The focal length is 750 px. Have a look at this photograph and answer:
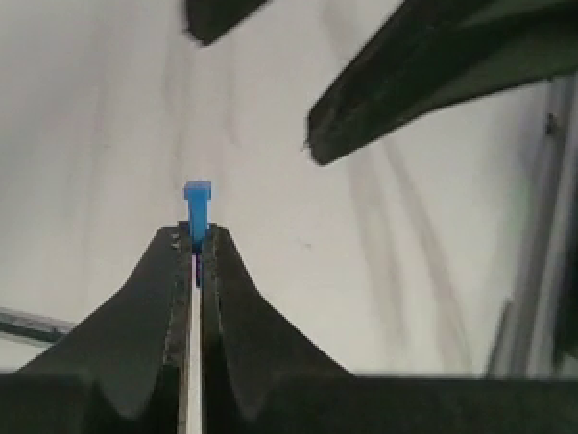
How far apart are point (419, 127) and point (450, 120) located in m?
0.031

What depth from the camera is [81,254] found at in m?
0.392

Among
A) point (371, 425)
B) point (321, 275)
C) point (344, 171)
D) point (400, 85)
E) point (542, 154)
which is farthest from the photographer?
point (542, 154)

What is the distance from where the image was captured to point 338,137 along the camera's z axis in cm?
15.5

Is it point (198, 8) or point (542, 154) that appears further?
point (542, 154)

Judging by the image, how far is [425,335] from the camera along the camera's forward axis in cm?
43.3

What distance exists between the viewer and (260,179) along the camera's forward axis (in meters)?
0.462

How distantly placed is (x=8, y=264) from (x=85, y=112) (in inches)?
4.64

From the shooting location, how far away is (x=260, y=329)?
96mm

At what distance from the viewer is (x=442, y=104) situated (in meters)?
0.168

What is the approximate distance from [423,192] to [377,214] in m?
0.043

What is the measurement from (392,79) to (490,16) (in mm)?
24

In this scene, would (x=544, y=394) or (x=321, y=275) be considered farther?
(x=321, y=275)

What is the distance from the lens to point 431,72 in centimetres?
15.6

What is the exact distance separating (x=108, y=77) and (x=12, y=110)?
6.9 cm

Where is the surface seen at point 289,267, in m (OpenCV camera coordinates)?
(-0.001, 0.028, 0.430)

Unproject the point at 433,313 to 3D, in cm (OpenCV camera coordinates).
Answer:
(8.0, 5.4, 44.3)

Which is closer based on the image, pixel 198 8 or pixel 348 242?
pixel 198 8

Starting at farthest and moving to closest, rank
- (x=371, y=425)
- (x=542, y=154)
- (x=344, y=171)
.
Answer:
1. (x=542, y=154)
2. (x=344, y=171)
3. (x=371, y=425)

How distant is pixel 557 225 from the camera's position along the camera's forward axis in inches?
20.44

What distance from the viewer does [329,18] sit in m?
0.585

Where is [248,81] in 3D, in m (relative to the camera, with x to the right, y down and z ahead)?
(-0.028, -0.093, 0.512)

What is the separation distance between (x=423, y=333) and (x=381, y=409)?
0.407m
